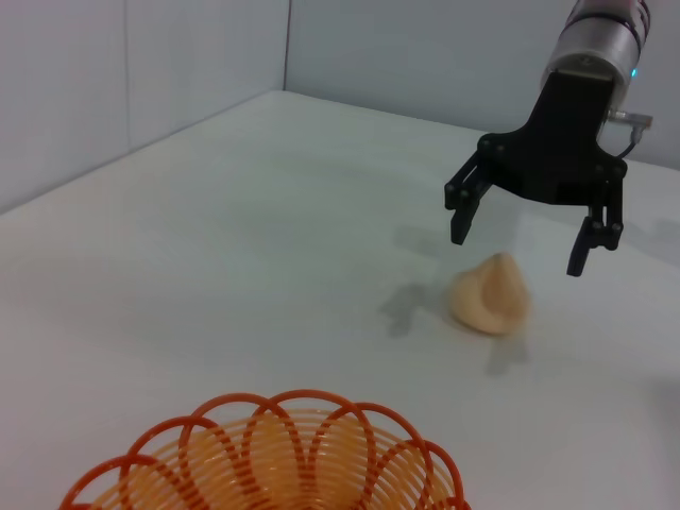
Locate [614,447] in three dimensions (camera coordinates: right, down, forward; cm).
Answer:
(14.1, 9.5, 32.8)

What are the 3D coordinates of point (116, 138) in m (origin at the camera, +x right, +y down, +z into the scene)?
(-0.189, -0.104, 0.570)

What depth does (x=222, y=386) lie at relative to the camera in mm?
330

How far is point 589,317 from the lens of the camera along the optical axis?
43.9cm

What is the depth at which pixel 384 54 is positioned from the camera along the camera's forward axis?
0.82 metres

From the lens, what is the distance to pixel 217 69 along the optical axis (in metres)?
0.70

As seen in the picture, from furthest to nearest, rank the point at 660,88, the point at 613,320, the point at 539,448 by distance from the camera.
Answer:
the point at 660,88 > the point at 613,320 > the point at 539,448

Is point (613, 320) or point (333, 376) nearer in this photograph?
point (333, 376)

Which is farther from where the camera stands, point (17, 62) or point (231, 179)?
point (231, 179)

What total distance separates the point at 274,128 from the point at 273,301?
1.190 feet

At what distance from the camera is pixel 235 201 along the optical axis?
53.2 cm

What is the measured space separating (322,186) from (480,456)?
12.94 inches

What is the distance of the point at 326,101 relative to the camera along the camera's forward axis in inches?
33.57

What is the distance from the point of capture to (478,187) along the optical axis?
363mm

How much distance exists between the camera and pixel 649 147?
0.79 m

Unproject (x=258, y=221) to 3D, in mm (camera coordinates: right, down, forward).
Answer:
(-58, -28, 503)

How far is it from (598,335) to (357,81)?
0.53 metres

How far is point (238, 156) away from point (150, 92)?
98 millimetres

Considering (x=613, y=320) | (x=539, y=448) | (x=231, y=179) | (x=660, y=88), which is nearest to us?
(x=539, y=448)

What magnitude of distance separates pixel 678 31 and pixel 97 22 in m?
0.61

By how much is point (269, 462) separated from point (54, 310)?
6.80 inches

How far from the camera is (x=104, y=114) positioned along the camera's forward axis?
54.8 centimetres
